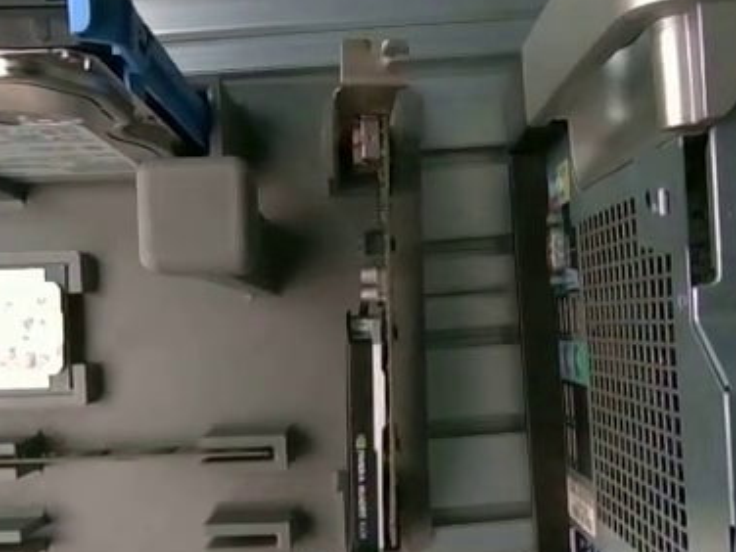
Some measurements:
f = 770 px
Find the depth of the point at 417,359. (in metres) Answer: 0.336
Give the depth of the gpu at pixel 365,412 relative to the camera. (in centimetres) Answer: 25.9
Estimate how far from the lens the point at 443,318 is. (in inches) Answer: 13.5
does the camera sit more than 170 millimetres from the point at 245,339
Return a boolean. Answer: true
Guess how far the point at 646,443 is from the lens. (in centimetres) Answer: 22.5
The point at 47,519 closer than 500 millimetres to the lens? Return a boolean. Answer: true
